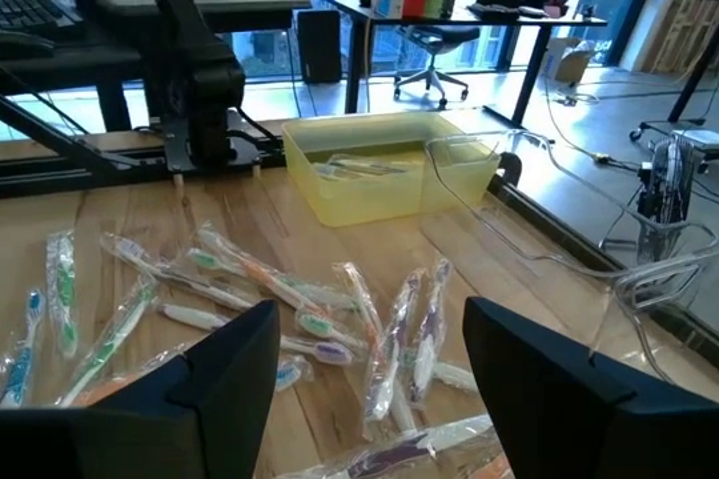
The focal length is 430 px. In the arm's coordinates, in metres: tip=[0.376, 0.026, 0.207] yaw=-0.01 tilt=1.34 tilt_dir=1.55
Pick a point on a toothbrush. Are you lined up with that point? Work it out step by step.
Toothbrush: pixel (17, 391)
Going straight down, the gripper lands: below the picture
Error right in the picture ≈ -0.239 m
Error up in the picture ≈ 0.113 m
Picture right, in the arm's axes = (cos(yaw), sin(yaw)) = (cos(-0.01), sin(-0.01)) = (1.000, -0.010)
Picture up, in the arm's axes = (-sin(yaw), cos(yaw)) = (0.010, 1.000)
Move = error right × picture right + error up × picture up = -0.239 × (1.000, -0.010) + 0.113 × (0.010, 1.000) = (-0.238, 0.115) m
Target = tip + move = (0.376, 0.026) + (-0.238, 0.115) = (0.138, 0.141) m
Distance to move = √((-0.238)² + 0.115²) = 0.264 m
Lined up (within 0.02 m)? 0.264 ≥ 0.02, so no
